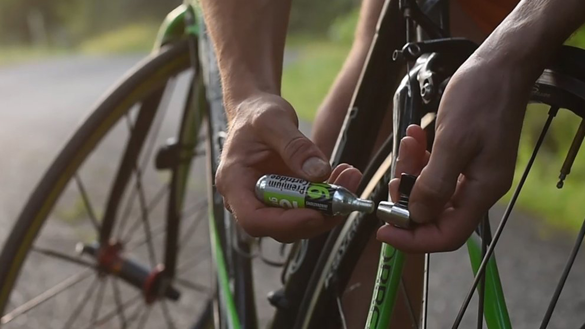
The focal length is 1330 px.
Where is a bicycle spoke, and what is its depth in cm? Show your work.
Position in the image: (504, 218)
Opposite edges: (453, 328), (555, 107)
Apparent span = sqrt((555 - 453)^2 + (328 - 107)^2) = 243 px
Actual span ≈ 20.0 cm
Depth = focal length * actual span / apparent span = 1330 * 20.0 / 243 = 109.5 cm
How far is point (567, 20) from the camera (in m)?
0.999
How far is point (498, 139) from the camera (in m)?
0.989
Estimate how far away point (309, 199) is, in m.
1.113
